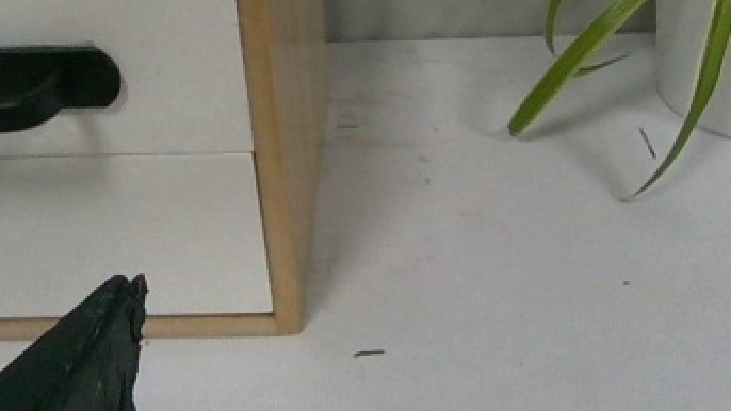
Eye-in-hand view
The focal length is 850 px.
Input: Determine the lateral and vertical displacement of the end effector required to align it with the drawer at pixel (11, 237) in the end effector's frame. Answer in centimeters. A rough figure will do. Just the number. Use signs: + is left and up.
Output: [18, -19]
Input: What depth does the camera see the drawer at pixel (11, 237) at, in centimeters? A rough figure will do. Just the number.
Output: 39
